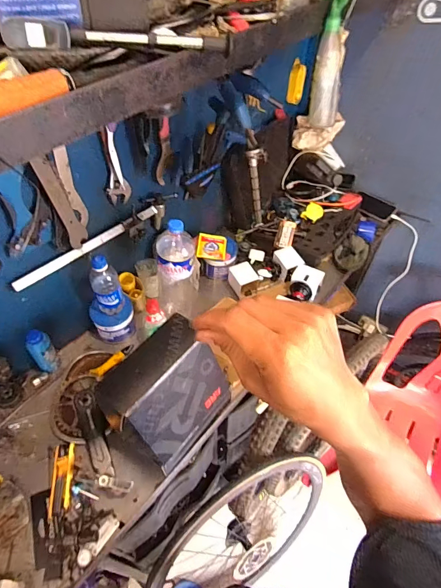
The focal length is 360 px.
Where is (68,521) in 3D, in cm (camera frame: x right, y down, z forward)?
(-27.9, 41.7, 64.3)

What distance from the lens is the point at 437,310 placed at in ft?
3.77

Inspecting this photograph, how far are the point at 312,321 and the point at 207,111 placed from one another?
2.413ft

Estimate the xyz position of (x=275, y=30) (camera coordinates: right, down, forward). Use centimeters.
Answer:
(9.0, -43.2, 60.1)

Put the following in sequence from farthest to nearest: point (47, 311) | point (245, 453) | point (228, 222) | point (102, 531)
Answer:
point (228, 222)
point (245, 453)
point (47, 311)
point (102, 531)

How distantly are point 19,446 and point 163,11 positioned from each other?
32.85 inches

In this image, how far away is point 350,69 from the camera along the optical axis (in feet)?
3.56

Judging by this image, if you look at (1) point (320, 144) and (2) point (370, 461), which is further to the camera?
(1) point (320, 144)

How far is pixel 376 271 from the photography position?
1.44m

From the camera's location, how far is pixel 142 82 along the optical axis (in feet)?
1.48

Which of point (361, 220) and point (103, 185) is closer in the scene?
point (103, 185)

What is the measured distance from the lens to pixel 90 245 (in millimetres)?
771

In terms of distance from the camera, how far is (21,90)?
35.6 cm

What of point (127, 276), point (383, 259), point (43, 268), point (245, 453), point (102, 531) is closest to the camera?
point (102, 531)

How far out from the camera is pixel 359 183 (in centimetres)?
128.8

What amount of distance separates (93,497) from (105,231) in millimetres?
548

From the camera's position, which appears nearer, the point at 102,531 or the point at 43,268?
the point at 102,531

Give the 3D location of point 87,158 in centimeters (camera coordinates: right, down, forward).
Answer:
(-26.1, -26.5, 69.8)

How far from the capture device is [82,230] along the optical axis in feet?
2.43

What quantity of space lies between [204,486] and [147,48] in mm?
986

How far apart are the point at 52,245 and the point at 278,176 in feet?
2.67

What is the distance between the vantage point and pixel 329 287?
1.05 meters

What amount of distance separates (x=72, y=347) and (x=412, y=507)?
798mm
